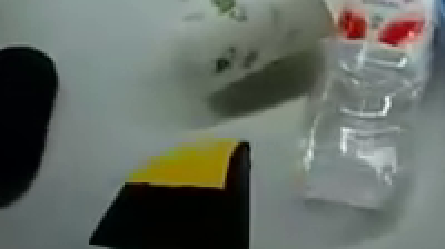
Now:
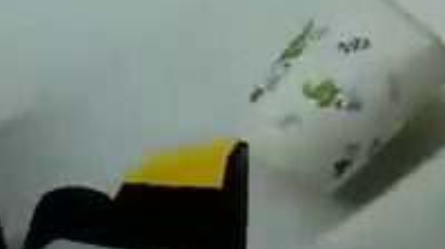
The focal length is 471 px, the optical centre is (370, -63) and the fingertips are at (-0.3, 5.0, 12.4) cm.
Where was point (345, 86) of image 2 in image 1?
[240, 3]
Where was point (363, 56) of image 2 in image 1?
out of view
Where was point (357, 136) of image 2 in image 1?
[238, 43]
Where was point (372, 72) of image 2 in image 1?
out of view
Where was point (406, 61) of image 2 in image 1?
out of view
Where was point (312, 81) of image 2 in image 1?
out of view
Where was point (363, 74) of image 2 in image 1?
out of view
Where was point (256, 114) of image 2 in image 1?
[176, 12]
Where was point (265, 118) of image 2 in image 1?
[180, 15]
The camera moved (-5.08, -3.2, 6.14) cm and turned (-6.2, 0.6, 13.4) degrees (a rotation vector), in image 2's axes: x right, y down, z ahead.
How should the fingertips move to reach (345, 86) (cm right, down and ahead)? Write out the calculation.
In image 1: (240, 3)
Lens distortion: small
With the camera's turn undone = (240, 3) rotated by (6.2, -0.6, -13.4) degrees = (249, -19)
Parallax in y = -19 - 86 = -105 px
Pixels from centre = -19 - (-63) = 44 px
Depth = (focal length * move down - pixels from centre * move ahead) / parallax = (471 * (-3.2) - 44 * 6.14) / (-105) = (-1507.2 - 270.16) / (-105) = -1777.36 / (-105) = 16.9 cm
Right of the camera: about -0.9 cm
Down from the camera: about 5.6 cm
From the fingertips = (right, down, depth) - fingertips = (-0.9, 5.6, 16.9) - (-0.3, 5.0, 12.4) = (-0.6, 0.6, 4.5) cm
Is that point where the fingertips would close? no
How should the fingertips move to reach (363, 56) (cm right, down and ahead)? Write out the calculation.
In image 1: out of view, so can't triangulate
Estimated depth: about 17.1 cm
Right of the camera = (x - centre x) * depth / focal length = (363 - 370) * 17.1 / 471 = -0.3 cm
Down from the camera = (y - centre y) * depth / focal length = (56 - (-63)) * 17.1 / 471 = 4.3 cm
From the fingertips = (right, down, depth) - fingertips = (-0.3, 4.3, 17.1) - (-0.3, 5.0, 12.4) = (0.0, -0.7, 4.7) cm
Is that point where the fingertips would close? no
